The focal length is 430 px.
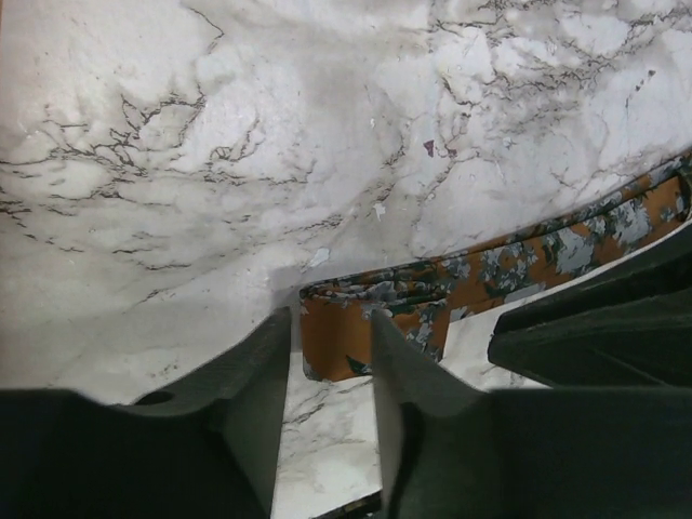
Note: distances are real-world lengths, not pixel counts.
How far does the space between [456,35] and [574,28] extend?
104 mm

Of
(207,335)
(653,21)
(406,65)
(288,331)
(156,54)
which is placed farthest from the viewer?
(653,21)

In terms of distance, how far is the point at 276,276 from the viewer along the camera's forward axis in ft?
0.67

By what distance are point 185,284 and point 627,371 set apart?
0.577ft

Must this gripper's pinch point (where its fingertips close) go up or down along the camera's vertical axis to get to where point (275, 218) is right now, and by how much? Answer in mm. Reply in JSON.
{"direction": "up", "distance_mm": 40}

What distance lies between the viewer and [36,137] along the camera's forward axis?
0.481ft

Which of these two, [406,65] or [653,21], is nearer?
[406,65]

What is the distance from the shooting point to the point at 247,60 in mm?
177

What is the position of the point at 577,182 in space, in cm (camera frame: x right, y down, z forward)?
(16.6, -6.0, 30.5)

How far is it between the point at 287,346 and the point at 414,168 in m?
0.14

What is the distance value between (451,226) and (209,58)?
155 mm

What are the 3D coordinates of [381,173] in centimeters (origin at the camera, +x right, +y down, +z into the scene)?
(1.6, -4.7, 22.0)

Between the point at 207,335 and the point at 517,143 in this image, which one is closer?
the point at 207,335

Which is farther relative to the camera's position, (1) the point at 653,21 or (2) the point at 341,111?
(1) the point at 653,21

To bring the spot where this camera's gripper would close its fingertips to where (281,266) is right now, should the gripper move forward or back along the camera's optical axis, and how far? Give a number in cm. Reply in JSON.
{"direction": "forward", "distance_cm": 5.4}

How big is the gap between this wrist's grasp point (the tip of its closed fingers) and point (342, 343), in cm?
3.7

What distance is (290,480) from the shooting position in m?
0.23

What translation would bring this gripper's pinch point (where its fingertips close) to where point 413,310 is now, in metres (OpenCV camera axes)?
(0.036, 0.002, 0.044)

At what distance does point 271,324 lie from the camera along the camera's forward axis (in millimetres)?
126

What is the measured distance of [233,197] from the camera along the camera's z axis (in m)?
0.18

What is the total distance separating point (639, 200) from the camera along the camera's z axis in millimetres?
335

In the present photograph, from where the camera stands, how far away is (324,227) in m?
0.21

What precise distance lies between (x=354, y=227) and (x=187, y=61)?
0.10 metres

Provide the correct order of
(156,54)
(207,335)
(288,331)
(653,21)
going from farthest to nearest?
(653,21) → (207,335) → (156,54) → (288,331)

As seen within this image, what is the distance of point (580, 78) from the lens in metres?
0.28

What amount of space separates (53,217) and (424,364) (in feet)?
0.47

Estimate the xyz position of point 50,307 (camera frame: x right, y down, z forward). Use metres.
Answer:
(-0.113, 0.016, 0.159)
